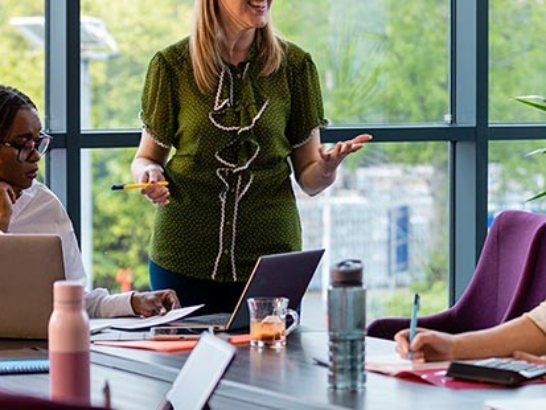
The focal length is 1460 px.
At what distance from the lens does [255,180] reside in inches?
177

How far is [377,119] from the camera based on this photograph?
20.1 ft

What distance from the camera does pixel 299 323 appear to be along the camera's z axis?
3806 millimetres

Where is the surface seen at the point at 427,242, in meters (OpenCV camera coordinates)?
(0.67, 0.16, 6.30)

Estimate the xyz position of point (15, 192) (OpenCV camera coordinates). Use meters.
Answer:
(-0.69, -0.03, 3.89)

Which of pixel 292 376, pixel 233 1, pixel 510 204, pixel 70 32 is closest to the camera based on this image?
pixel 292 376

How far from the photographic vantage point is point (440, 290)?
6327mm

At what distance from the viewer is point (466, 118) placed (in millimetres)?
6199

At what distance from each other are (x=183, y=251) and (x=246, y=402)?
5.60ft

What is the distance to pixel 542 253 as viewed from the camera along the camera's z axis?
15.0 feet

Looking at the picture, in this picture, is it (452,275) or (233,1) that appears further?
(452,275)

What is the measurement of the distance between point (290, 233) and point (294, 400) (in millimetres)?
1755

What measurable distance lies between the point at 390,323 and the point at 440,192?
1850 millimetres

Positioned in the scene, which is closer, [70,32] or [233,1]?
[233,1]

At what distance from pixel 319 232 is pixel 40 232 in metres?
2.39

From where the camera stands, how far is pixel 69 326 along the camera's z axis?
8.32 feet

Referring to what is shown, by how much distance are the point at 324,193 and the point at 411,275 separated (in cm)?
54

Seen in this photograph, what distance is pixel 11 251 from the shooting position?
3485 mm

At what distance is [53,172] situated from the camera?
5.53 metres

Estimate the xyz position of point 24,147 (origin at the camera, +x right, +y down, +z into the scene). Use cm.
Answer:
(-65, -15, 385)

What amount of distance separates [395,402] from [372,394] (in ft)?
0.32

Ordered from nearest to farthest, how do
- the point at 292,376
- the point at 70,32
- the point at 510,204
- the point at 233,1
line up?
the point at 292,376 → the point at 233,1 → the point at 70,32 → the point at 510,204

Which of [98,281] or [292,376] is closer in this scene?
[292,376]
